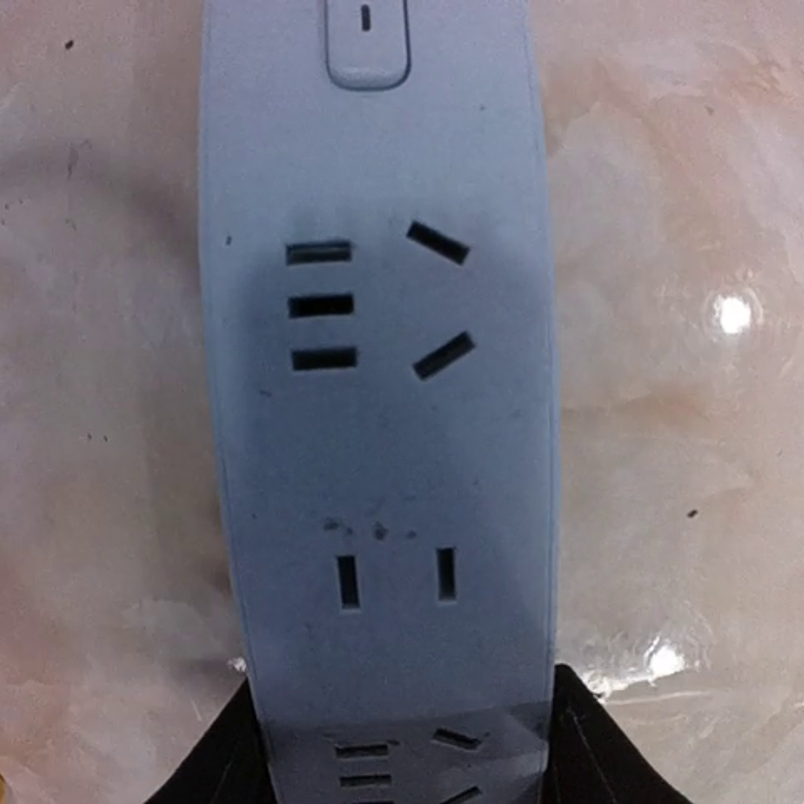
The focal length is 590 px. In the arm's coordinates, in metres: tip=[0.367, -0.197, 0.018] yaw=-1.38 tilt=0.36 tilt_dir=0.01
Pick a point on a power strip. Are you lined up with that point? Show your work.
Power strip: pixel (376, 252)
Going straight down, the gripper lands at: (409, 695)
Error right in the picture ≈ -0.005 m
Error up in the picture ≈ 0.070 m
Picture right, in the arm's axes = (cos(yaw), sin(yaw)) = (cos(-1.38), sin(-1.38)) = (0.190, -0.982)
Picture up, in the arm's axes = (-sin(yaw), cos(yaw)) = (0.982, 0.190)
Move = error right * picture right + error up * picture up = -0.005 * (0.190, -0.982) + 0.070 * (0.982, 0.190) = (0.068, 0.018) m
New position = tip + move = (0.367, -0.197) + (0.068, 0.018) = (0.435, -0.179) m
Distance to move = sqrt(0.068^2 + 0.018^2) = 0.070 m
Lined up (within 0.02 m)? 0.070 >= 0.02, so no
